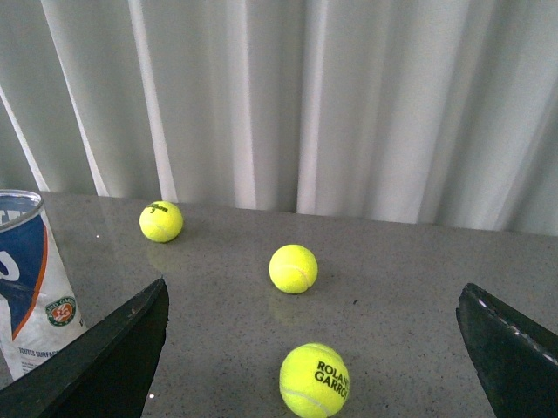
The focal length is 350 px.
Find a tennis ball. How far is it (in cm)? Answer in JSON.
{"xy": [315, 385], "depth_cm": 30.4}
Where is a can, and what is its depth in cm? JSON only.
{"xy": [41, 321], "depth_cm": 26.8}
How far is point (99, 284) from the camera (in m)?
0.502
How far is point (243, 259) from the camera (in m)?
0.558
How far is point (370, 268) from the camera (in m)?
0.545
